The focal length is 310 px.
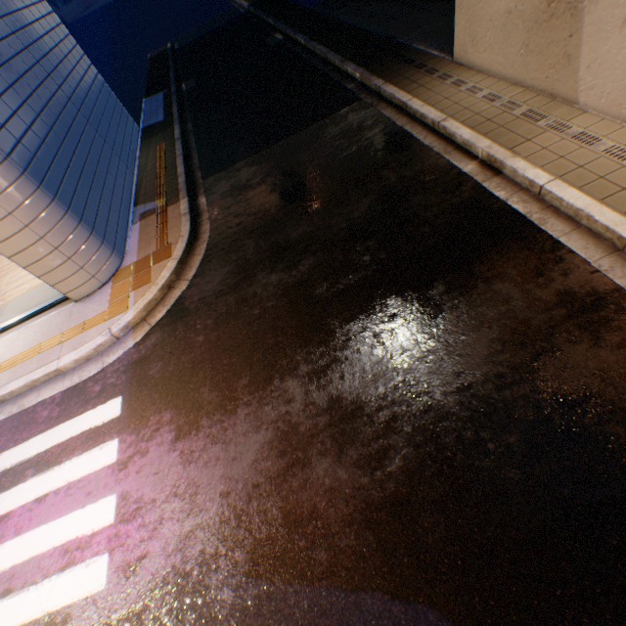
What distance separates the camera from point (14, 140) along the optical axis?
5.54 m

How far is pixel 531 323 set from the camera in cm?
377

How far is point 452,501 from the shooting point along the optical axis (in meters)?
3.07

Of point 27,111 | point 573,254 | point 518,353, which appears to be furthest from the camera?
point 27,111

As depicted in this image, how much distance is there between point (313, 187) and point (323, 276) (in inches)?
104

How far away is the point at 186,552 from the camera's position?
3.56m

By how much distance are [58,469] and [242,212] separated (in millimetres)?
5731

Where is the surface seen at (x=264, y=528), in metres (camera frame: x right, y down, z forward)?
(-0.53, 2.38, 3.45)

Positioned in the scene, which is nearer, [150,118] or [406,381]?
[406,381]

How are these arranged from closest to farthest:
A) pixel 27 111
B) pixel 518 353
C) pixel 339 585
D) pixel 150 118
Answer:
pixel 339 585 → pixel 518 353 → pixel 27 111 → pixel 150 118

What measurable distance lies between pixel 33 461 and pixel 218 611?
4.03 meters

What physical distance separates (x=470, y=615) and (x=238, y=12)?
30638 mm

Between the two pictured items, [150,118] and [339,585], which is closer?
[339,585]

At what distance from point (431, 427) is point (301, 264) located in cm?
338

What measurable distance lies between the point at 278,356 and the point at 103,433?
303 centimetres

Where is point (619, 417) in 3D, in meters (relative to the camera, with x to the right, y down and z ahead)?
(2.96, 1.01, 3.02)

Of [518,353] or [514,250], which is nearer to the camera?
[518,353]

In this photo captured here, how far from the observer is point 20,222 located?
5449mm

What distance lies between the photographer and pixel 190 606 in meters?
3.26

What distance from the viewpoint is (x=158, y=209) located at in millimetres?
8094

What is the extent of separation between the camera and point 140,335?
5.89m

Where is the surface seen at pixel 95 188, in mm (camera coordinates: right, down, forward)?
(-5122, -2935, 7367)

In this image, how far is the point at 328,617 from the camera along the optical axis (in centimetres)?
288
